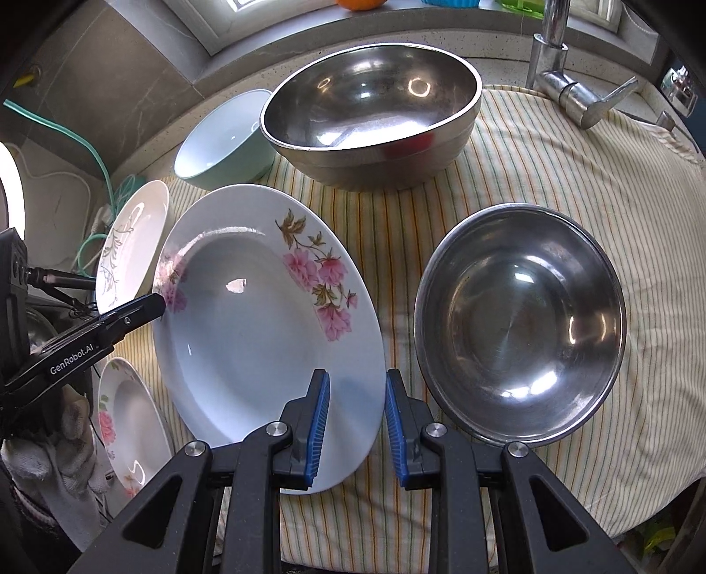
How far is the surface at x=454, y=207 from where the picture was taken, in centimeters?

approximately 16.9 cm

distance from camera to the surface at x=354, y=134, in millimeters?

approximately 175 mm

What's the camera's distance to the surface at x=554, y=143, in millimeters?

approximately 154 mm

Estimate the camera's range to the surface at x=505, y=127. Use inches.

approximately 6.7 in

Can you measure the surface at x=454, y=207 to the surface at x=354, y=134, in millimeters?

approximately 91 mm

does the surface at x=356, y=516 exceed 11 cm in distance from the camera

yes

